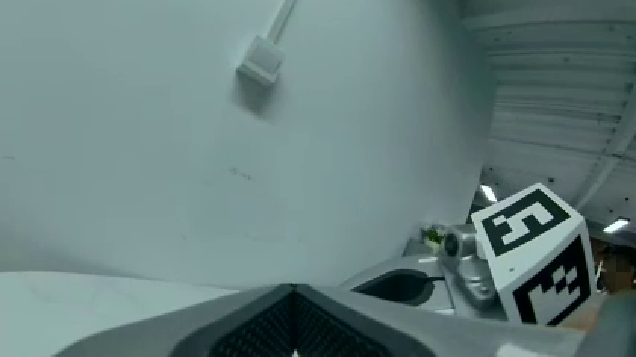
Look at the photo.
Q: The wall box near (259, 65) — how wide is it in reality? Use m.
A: About 0.078 metres, judging by the image.
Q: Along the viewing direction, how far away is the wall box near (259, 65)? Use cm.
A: Around 46.1 centimetres.
